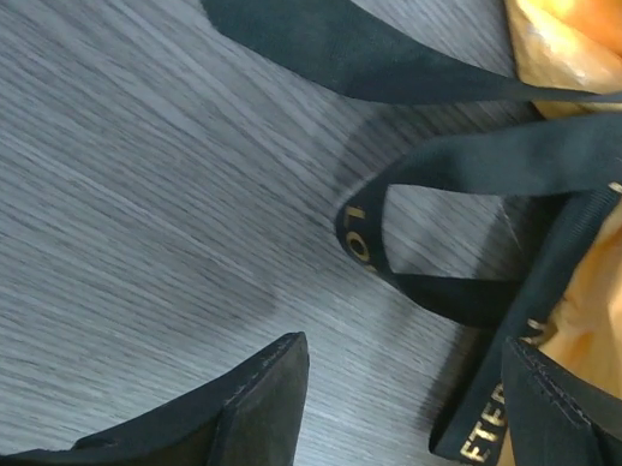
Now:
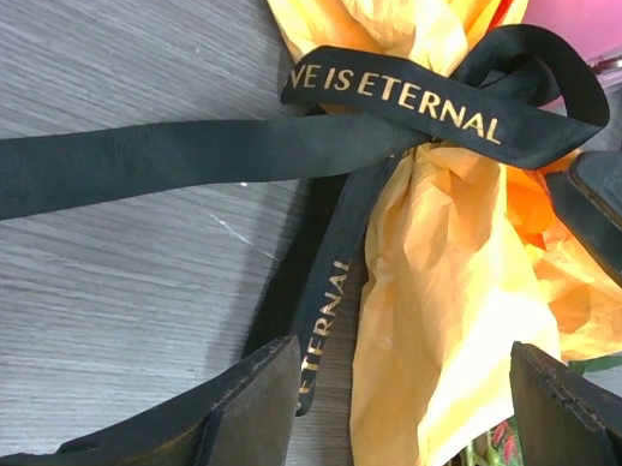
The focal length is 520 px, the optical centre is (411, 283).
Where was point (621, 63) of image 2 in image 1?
out of view
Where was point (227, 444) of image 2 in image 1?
on the gripper
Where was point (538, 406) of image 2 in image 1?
on the gripper
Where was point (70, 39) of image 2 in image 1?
out of view
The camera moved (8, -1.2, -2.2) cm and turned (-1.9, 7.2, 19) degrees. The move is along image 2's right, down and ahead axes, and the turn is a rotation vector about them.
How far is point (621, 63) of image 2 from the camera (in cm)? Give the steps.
Same point in image 1: out of view, so can't triangulate
Depth by eye: about 26.1 cm
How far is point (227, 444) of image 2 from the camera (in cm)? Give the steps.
Same point in image 1: it moves with the camera, so can't triangulate
Depth by eye: about 9.1 cm
